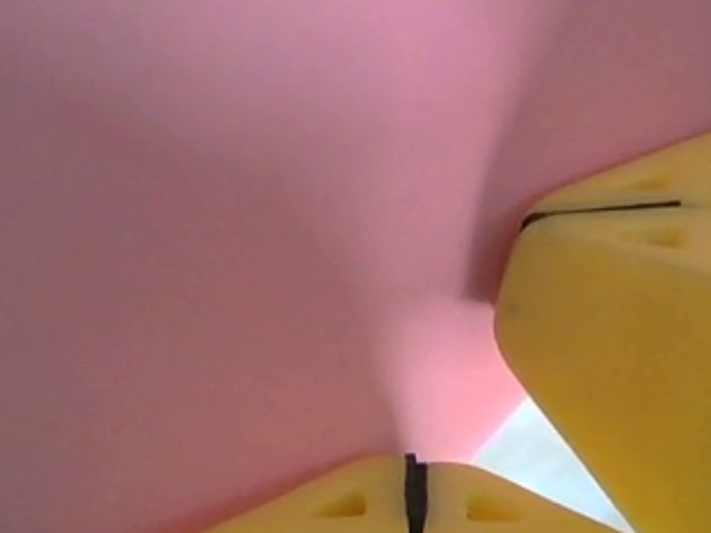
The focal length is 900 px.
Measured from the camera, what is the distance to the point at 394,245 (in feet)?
0.288

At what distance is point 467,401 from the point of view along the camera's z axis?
0.101 m

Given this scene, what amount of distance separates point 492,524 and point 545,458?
42 mm

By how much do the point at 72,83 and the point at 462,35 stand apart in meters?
0.037

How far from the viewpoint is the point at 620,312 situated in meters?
0.081

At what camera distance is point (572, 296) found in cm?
8.6

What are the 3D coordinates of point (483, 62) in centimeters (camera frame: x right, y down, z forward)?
(1.3, -2.0, 8.7)

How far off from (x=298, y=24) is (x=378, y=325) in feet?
0.102

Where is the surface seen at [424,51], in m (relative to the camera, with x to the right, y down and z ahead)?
(0.006, -0.020, 0.082)

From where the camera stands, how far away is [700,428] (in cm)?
7.5

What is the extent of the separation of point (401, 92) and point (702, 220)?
0.102ft

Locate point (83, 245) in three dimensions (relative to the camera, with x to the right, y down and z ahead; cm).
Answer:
(-2.1, -0.2, 7.1)

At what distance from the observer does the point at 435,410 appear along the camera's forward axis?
99 millimetres

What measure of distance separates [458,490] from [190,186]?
3.7 cm

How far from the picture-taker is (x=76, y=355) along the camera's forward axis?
7.4 centimetres

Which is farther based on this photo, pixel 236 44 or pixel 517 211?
pixel 517 211

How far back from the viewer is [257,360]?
0.084 metres

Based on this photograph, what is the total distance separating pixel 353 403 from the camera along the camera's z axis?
92mm

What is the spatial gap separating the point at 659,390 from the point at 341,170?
0.112 feet
